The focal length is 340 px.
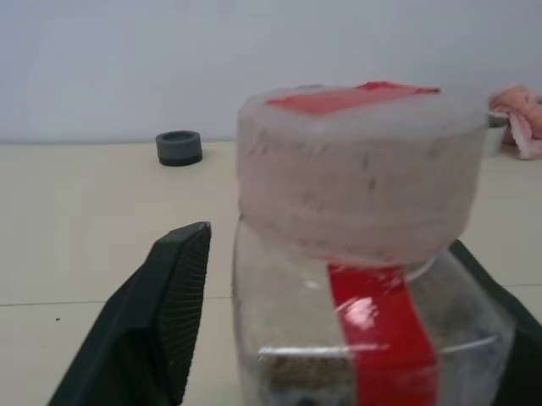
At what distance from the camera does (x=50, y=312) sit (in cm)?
22.0

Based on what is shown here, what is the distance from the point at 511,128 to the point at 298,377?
55.9 centimetres

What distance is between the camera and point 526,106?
0.471 metres

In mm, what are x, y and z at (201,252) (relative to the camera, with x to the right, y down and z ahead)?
(-19, 13, 90)

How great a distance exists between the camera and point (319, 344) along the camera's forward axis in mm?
77

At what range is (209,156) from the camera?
492 mm

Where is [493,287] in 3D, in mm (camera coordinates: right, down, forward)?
(45, 17, 67)

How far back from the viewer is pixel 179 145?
0.437 metres

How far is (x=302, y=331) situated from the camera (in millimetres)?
88

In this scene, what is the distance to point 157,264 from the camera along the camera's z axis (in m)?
0.070

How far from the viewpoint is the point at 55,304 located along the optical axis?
22.7 centimetres

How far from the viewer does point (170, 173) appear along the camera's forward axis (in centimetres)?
43.6

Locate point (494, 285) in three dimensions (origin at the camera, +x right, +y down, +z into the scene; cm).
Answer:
(4.6, 1.7, 6.8)
